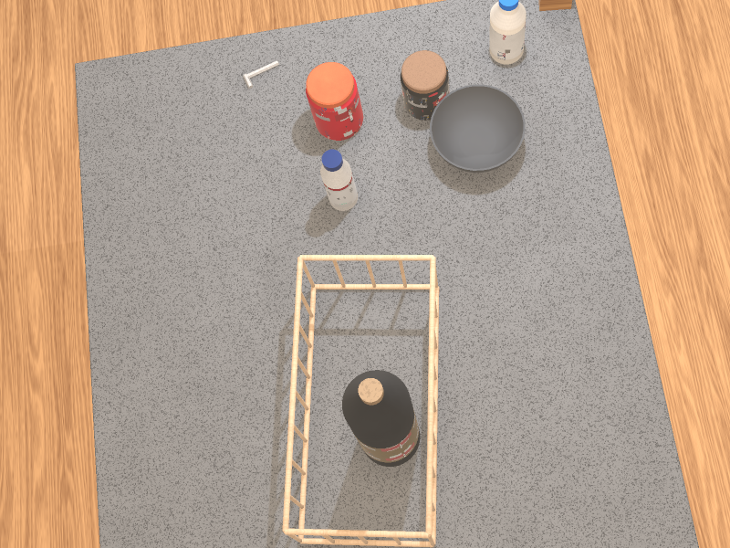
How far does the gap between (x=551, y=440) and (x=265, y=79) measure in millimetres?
750

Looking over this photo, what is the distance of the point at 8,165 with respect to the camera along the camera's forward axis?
2.89 m

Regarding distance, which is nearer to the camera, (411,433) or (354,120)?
(411,433)

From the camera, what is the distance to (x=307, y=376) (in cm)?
165.6

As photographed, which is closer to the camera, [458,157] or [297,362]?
[297,362]

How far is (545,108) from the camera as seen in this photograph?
5.847 ft

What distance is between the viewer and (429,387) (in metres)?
1.51

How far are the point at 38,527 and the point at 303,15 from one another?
1.45m

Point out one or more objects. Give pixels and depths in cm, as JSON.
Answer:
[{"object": "bowl", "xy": [477, 128], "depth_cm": 177.8}]

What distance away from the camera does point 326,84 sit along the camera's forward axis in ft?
5.55

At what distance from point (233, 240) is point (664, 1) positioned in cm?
159.7

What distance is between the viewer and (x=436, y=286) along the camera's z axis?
1.69 metres

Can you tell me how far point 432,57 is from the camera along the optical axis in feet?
5.62

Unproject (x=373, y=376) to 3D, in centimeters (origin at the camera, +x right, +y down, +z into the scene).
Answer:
(1.1, 12.9, 139.9)

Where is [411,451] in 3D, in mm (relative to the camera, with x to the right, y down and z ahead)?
(67, 254, 1593)

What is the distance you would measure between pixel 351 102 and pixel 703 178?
1292 millimetres

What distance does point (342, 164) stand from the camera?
1.64 m

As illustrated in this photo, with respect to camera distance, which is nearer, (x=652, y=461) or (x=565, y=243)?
(x=652, y=461)
